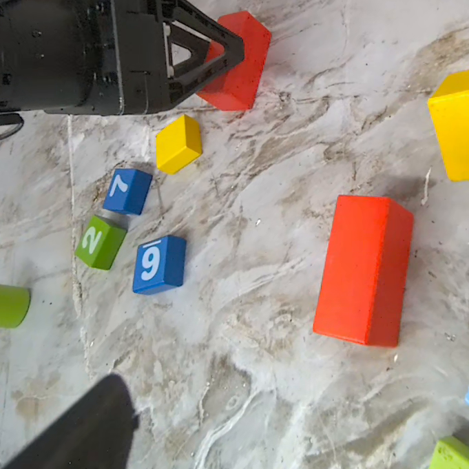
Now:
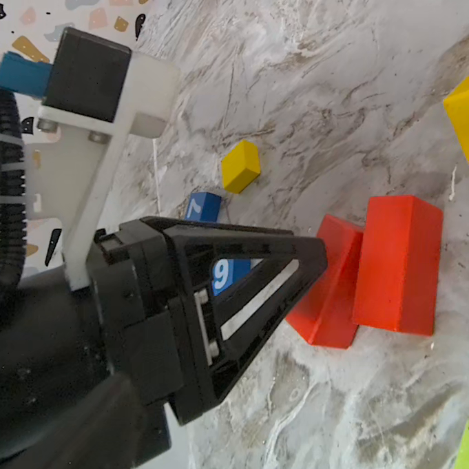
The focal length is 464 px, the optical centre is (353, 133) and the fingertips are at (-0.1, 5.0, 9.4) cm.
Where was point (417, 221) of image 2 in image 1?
[390, 224]
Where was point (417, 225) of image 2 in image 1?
[389, 228]
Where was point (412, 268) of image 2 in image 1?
[382, 273]
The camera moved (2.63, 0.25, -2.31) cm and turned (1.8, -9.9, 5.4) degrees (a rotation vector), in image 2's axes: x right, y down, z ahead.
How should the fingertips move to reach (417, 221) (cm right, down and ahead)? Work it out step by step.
Same point in image 1: (390, 224)
Lens distortion: small
Corrected for the turn = (390, 224) rotated by (-1.8, 9.9, -5.4) degrees = (483, 234)
Disparity in x = 483 - 417 = 66 px
Pixels from centre = 483 - 353 = 130 px
Depth = (focal length * move right - pixels from centre * move ahead) / disparity = (464 * 2.63 - 130 * (-2.31)) / 66 = (1220.32 - (-300.3)) / 66 = 1520.62 / 66 = 23.0 cm
Right of the camera ≈ 3.1 cm
Down from the camera ≈ 4.1 cm
From the fingertips = (right, down, depth) - fingertips = (3.1, 4.1, 23.0) - (-0.1, 5.0, 9.4) = (3.2, -0.9, 13.6) cm
Between the fingers? no
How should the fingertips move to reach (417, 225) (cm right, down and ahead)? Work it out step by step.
Same point in image 1: (389, 228)
Lens distortion: small
Corrected for the turn = (389, 228) rotated by (-1.8, 9.9, -5.4) degrees = (482, 239)
Disparity in x = 482 - 417 = 65 px
Pixels from centre = 482 - 353 = 129 px
Depth = (focal length * move right - pixels from centre * move ahead) / disparity = (464 * 2.63 - 129 * (-2.31)) / 65 = (1220.32 - (-297.99)) / 65 = 1518.31 / 65 = 23.4 cm
Right of the camera ≈ 3.2 cm
Down from the camera ≈ 4.4 cm
From the fingertips = (right, down, depth) - fingertips = (3.2, 4.4, 23.4) - (-0.1, 5.0, 9.4) = (3.3, -0.6, 14.0) cm
Between the fingers? no
